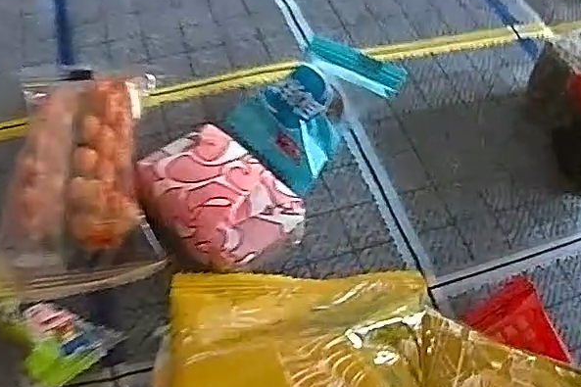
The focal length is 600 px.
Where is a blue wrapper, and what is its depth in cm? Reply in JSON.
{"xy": [293, 122], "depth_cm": 20.1}
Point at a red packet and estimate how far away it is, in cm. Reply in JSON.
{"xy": [517, 315], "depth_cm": 17.2}
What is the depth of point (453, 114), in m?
0.230
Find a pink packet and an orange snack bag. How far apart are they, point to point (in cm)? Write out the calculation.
Pink packet: pixel (218, 193), depth ≈ 18.0 cm
Orange snack bag: pixel (81, 170), depth ≈ 19.0 cm
Difference across the image ≈ 4.6 cm
Depth difference = 19.0 - 18.0 = 1.0 cm
Total distance = √(difference across the image² + depth difference²) = √(4.6² + 1.0²) = 4.7 cm
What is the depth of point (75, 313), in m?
0.180
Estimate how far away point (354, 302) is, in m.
0.161
